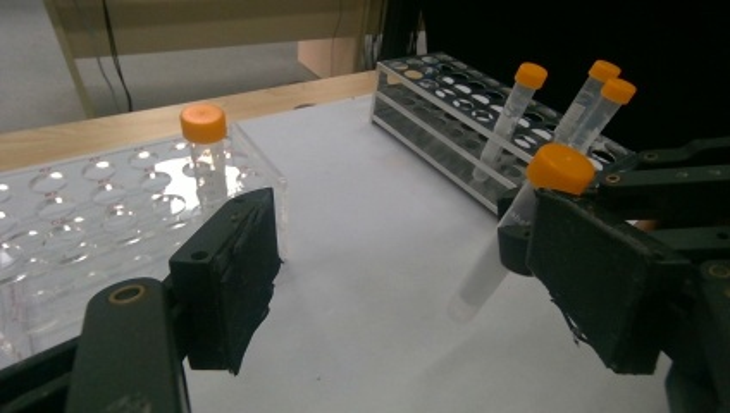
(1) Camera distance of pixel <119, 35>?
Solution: 122.0cm.
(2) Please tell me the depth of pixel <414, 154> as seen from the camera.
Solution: 40.7cm.
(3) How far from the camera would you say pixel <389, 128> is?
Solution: 42.1cm.
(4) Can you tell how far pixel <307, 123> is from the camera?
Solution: 42.4cm.
